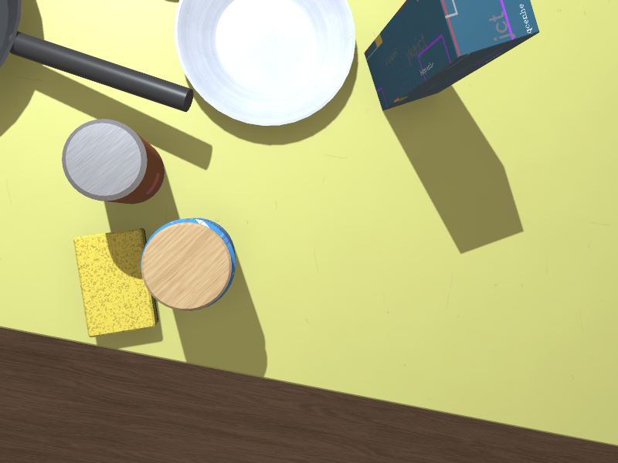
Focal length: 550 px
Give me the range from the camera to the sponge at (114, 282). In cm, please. 53.6 cm
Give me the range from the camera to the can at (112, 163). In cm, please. 44.0 cm
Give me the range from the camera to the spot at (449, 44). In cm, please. 39.9 cm
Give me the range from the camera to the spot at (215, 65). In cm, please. 56.1 cm
